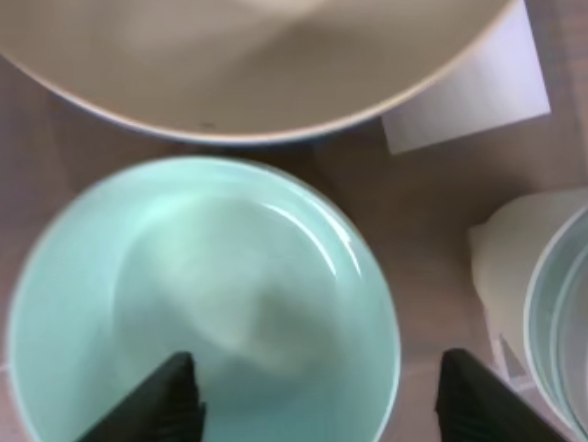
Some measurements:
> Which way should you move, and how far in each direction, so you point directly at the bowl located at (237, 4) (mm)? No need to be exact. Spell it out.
left: thirty-three millimetres and up: thirty-eight millimetres
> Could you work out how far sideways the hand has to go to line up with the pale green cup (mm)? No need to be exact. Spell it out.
left: fifty-two millimetres
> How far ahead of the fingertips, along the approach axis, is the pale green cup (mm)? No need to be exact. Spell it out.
one hundred thirty-one millimetres
